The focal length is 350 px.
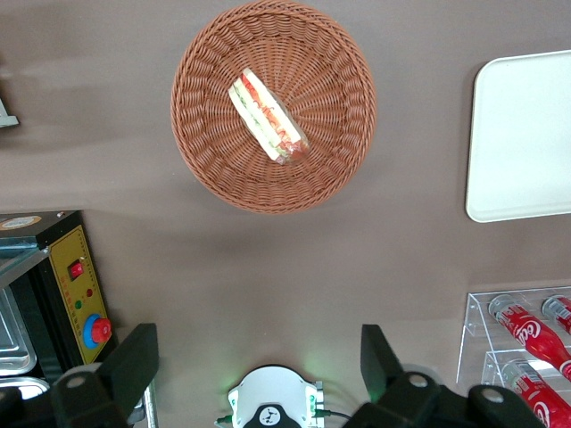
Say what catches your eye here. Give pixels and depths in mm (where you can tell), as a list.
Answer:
- round reddish-brown wicker basket (214,170): 540 mm
- clear-wrapped triangular sandwich (268,117)

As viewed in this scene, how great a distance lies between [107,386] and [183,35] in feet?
1.692

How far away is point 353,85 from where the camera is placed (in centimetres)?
49.8

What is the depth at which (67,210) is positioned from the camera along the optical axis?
1.910ft

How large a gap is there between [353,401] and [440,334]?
24.2 centimetres

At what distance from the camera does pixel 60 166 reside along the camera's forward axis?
56.5 cm

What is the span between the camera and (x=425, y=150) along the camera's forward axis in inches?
22.37

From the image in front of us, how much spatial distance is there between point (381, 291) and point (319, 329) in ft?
0.474

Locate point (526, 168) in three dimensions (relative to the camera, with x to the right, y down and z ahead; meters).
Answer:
(0.405, -0.086, 0.582)

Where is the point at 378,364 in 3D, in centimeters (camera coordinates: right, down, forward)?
(3.1, 4.9, 11.7)

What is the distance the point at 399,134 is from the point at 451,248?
0.238 meters

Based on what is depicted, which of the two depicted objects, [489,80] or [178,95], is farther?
[489,80]

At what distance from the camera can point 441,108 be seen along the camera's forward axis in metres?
0.545

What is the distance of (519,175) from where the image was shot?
586 millimetres

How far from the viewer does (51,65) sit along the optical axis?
0.512 metres

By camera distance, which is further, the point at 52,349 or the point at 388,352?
the point at 52,349

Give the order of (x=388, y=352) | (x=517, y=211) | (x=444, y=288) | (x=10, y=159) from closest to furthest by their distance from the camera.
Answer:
1. (x=388, y=352)
2. (x=10, y=159)
3. (x=517, y=211)
4. (x=444, y=288)

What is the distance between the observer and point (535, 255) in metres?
0.641
